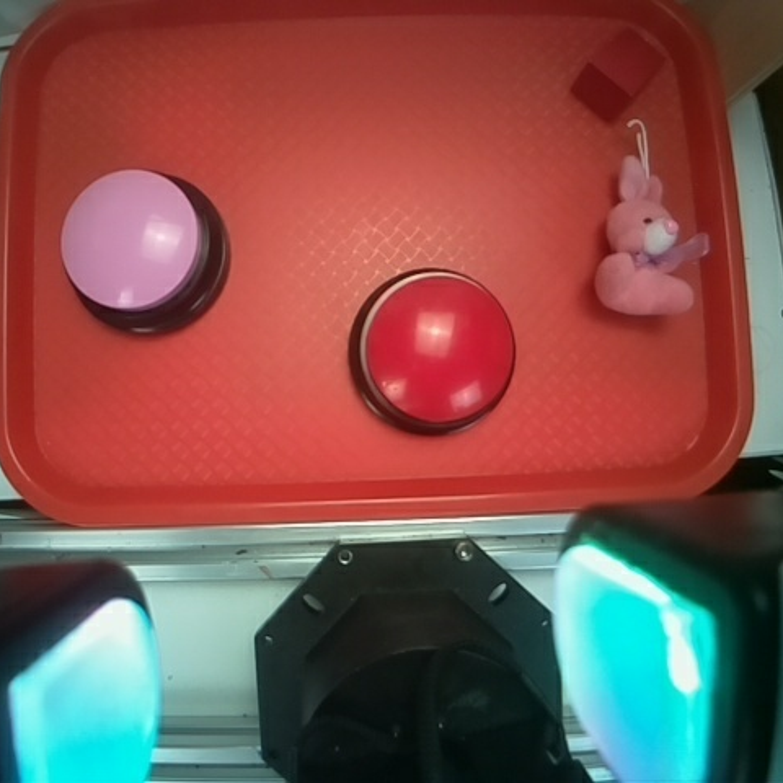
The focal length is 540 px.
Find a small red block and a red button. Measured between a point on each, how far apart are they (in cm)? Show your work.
Small red block: pixel (615, 74), depth ≈ 28.1 cm
Red button: pixel (436, 348), depth ≈ 26.6 cm
Offset in the image plane ≈ 18.4 cm
Depth offset = 28.1 - 26.6 = 1.5 cm
Distance = sqrt(offset in the image plane^2 + depth offset^2) = sqrt(18.4^2 + 1.5^2) = 18.5 cm
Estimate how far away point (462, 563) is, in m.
0.269
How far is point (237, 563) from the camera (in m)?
0.290
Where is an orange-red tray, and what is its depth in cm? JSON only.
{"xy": [354, 98], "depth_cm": 30.4}
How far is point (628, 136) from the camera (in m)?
0.303
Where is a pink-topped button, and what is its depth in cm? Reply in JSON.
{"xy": [132, 245], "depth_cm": 26.1}
